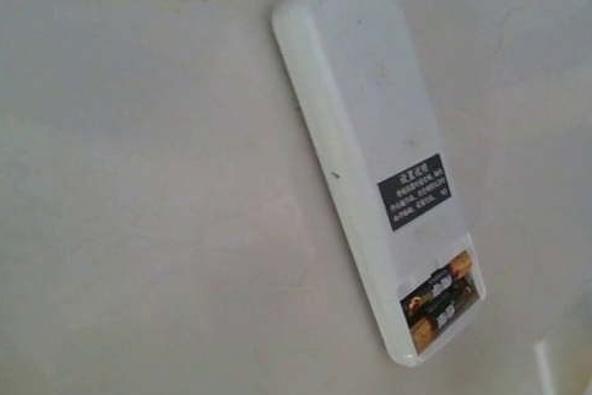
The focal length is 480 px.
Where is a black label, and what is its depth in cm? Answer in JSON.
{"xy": [416, 189], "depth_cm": 16.8}
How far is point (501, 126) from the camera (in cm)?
24.3
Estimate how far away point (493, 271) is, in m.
0.231
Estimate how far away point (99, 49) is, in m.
0.119
